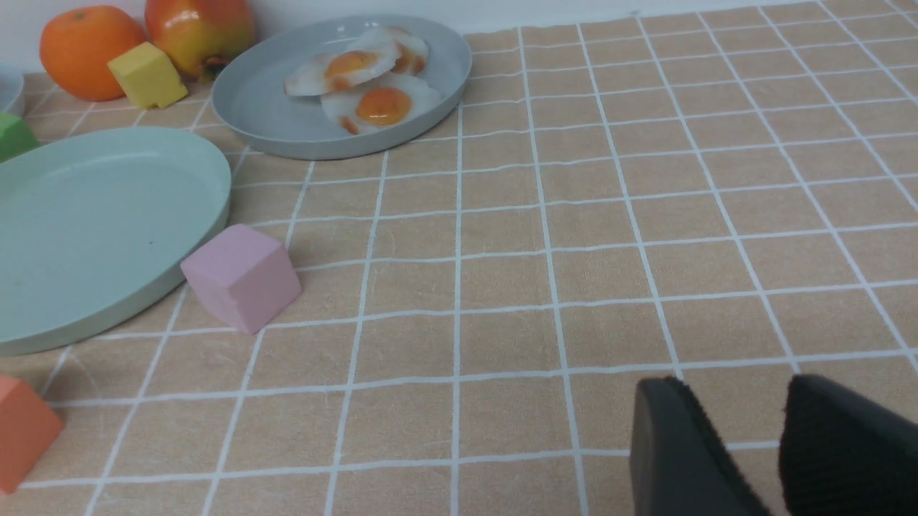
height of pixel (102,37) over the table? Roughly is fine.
5 centimetres
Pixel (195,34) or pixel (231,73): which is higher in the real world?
pixel (195,34)
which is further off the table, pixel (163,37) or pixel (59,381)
pixel (163,37)
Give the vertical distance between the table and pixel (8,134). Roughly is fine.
3 centimetres
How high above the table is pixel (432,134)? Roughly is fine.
0 centimetres
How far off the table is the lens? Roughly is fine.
23 centimetres
